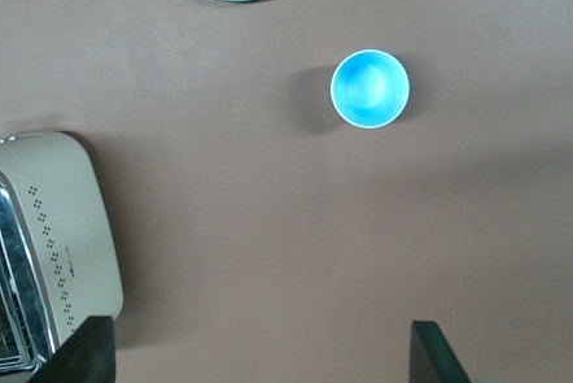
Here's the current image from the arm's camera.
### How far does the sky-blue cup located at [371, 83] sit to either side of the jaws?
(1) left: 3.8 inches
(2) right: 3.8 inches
(2)

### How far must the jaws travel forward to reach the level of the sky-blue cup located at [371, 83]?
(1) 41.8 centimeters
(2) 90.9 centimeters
(1)

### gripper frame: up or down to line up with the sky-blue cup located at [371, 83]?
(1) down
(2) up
(2)

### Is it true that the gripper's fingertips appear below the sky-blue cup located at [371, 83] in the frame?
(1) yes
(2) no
(1)

